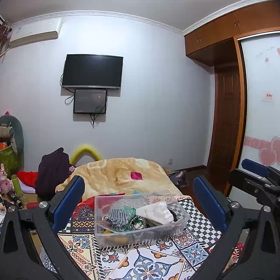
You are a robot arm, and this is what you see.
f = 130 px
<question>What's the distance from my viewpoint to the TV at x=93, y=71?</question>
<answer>4.5 ft.</answer>
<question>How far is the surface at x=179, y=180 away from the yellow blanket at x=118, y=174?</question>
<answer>3.7 ft.</answer>
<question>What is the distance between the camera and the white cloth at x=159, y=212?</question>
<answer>1.1 ft.</answer>
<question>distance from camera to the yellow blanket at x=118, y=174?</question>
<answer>3.0 ft.</answer>
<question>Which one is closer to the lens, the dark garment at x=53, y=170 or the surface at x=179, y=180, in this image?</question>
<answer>The dark garment at x=53, y=170.</answer>
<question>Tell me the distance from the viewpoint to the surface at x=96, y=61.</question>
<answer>4.4 ft.</answer>
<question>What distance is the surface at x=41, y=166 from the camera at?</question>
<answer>2.6 ft.</answer>
